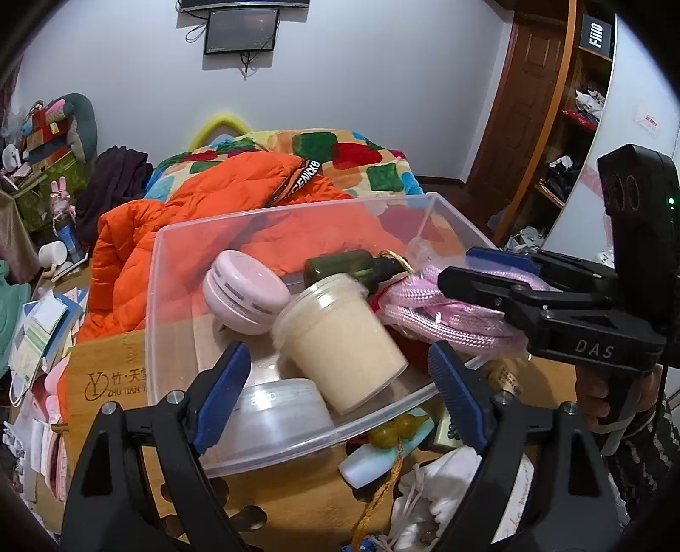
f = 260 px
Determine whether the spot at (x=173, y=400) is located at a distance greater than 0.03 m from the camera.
yes

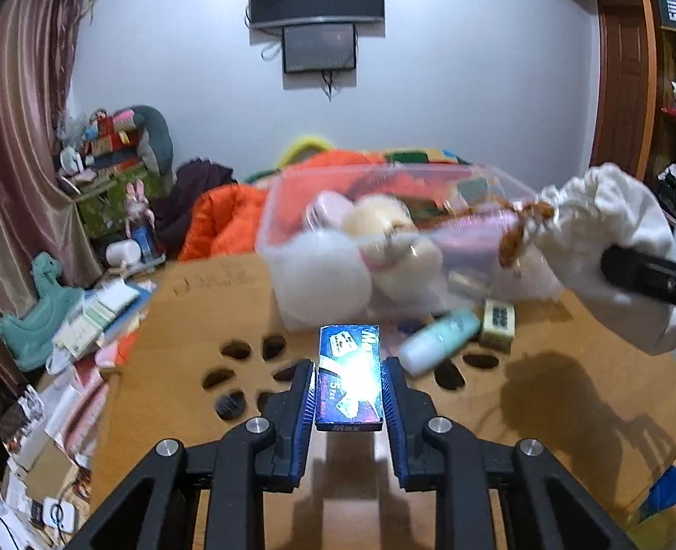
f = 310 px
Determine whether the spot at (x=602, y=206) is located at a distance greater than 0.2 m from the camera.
no

